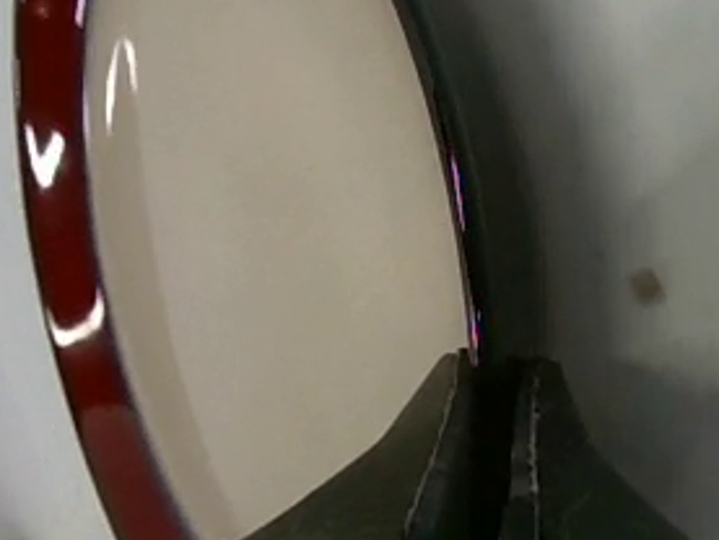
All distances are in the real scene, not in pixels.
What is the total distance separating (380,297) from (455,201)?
5.5 cm

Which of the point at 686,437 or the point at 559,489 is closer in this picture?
the point at 559,489

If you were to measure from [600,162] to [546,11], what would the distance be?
0.025m

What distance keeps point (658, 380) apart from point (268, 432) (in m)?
0.113

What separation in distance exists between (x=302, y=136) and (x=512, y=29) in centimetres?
5.7

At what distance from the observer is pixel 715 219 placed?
13.1cm

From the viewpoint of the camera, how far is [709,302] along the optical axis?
0.437ft

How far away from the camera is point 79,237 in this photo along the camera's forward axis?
296 mm

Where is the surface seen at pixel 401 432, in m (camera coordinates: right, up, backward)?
(0.005, -0.018, -0.113)

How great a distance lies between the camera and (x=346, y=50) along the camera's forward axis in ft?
0.602

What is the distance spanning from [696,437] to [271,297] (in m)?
0.110

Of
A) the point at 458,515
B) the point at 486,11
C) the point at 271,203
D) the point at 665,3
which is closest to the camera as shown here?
the point at 458,515

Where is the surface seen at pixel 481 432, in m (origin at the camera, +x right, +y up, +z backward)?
(0.014, -0.018, -0.113)

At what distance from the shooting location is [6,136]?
0.398m

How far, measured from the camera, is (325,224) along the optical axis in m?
0.201

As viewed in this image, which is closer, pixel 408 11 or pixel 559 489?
pixel 559 489

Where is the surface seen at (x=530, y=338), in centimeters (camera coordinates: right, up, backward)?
(2.8, -1.1, -16.5)

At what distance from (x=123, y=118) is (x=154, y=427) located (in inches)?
3.21

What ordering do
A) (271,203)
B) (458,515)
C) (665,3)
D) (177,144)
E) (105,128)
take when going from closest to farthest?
(458,515) → (665,3) → (271,203) → (177,144) → (105,128)

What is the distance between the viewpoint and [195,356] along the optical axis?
262 millimetres

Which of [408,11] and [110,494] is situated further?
[110,494]

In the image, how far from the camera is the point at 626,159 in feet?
0.469

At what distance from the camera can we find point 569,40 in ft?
0.491
